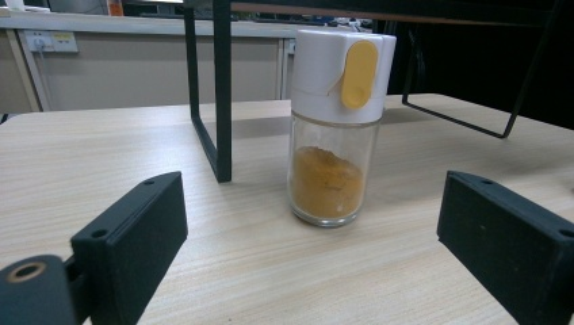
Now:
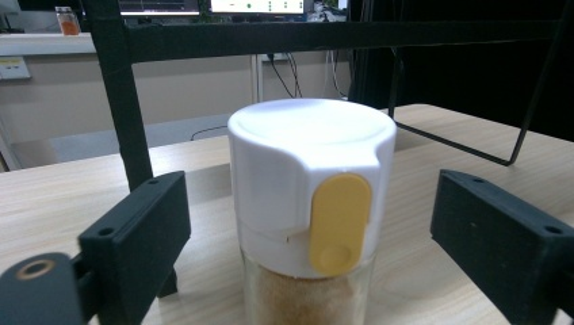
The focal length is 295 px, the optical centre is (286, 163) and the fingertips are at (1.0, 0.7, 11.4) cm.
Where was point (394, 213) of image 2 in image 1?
[399, 156]
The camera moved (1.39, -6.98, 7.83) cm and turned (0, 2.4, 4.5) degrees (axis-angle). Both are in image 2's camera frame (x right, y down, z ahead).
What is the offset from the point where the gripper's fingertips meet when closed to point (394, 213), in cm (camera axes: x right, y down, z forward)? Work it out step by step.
Match in image 1: (399, 156)
Lens distortion: small
Corrected for the turn = (399, 156) rotated by (0, -2.4, -4.5) degrees = (384, 148)
Parallax in y = 148 - 213 = -65 px
Pixels from centre = 148 - 163 = -15 px
Depth = (focal length * move down - pixels from centre * move ahead) / parallax = (295 * (-6.98) - (-15) * 7.83) / (-65) = (-2059.1 - (-117.45)) / (-65) = -1941.65 / (-65) = 29.9 cm
Right of the camera = (x - centre x) * depth / focal length = (394 - 286) * 29.9 / 295 = 10.9 cm
Down from the camera = (y - centre y) * depth / focal length = (213 - 163) * 29.9 / 295 = 5.1 cm
Offset = (right, down, depth) - fingertips = (10.9, 5.1, 29.9) - (1.0, 0.7, 11.4) = (9.9, 4.4, 18.5) cm
Between the fingers? no
